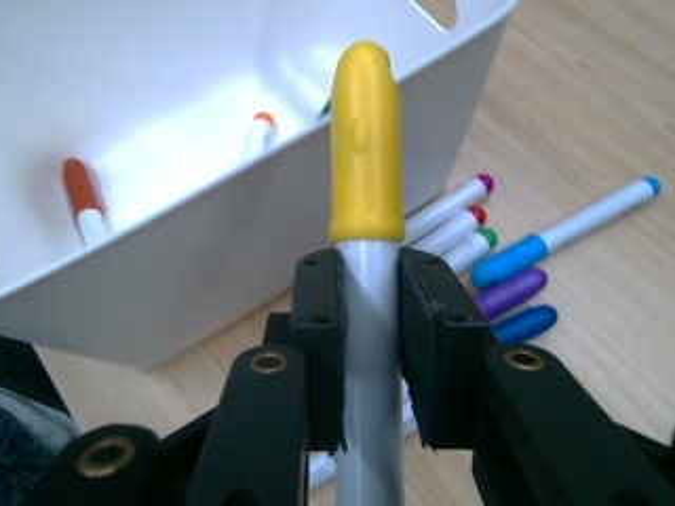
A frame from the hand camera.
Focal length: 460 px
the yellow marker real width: 15 millimetres.
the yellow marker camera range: 97 millimetres.
